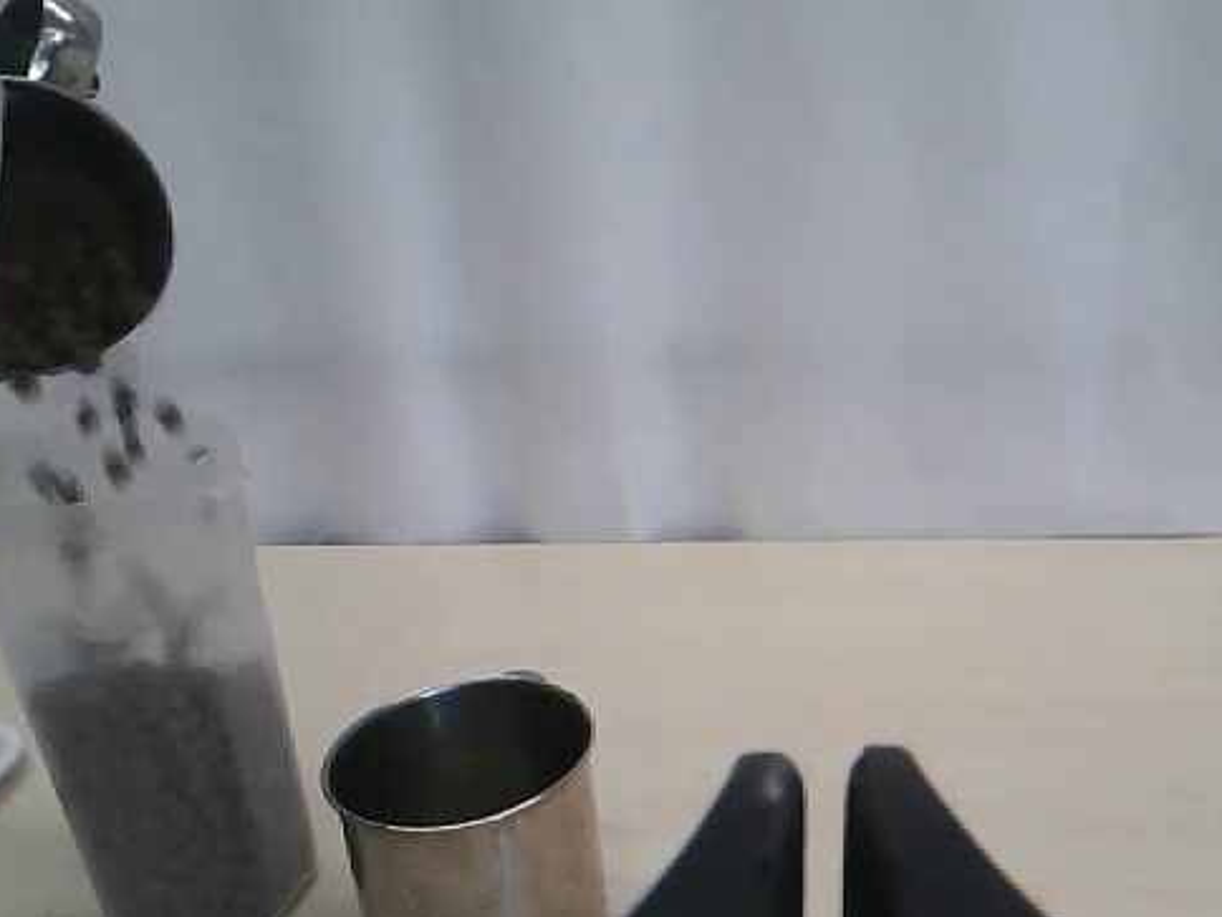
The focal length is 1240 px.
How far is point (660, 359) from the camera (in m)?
0.702
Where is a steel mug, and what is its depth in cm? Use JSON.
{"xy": [460, 784], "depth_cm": 44.8}
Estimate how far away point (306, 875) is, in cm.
46.1
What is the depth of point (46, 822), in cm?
51.3
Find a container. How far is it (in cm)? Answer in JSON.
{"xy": [117, 587], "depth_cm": 36.6}
